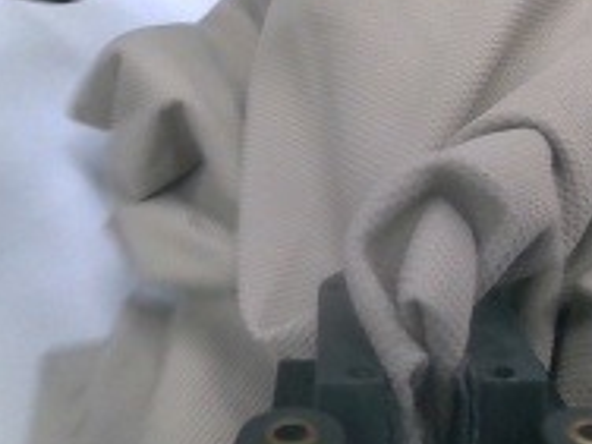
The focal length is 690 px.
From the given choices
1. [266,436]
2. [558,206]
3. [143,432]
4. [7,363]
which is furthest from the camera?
[7,363]

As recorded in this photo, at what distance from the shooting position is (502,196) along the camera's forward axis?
0.279 feet

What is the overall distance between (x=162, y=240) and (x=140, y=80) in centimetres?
4.1

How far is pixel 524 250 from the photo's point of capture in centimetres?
9.1

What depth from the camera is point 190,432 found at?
11.6 cm

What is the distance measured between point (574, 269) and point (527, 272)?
0.049 feet

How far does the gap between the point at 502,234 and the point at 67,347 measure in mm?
115

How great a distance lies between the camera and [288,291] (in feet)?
0.334

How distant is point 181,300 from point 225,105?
53mm

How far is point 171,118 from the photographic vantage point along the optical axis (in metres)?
0.173

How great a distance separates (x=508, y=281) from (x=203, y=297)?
72mm

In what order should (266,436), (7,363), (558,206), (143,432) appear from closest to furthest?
(266,436) → (558,206) → (143,432) → (7,363)

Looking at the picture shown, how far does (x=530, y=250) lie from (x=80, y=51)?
0.621ft

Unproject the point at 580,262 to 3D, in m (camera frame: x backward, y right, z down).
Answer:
(-0.103, 0.044, 0.006)

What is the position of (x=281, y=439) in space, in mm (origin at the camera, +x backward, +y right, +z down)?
(-69, -1, 22)

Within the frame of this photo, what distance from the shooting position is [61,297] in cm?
17.4

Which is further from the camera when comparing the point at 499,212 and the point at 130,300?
the point at 130,300

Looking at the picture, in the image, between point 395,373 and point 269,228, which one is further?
point 269,228

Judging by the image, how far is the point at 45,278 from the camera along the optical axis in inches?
7.00

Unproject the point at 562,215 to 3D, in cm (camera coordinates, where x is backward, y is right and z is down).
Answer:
(-9.2, 3.7, -0.1)

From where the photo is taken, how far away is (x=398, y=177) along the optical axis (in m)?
0.090

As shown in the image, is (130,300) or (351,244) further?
(130,300)

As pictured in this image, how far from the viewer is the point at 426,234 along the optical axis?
8.8 centimetres
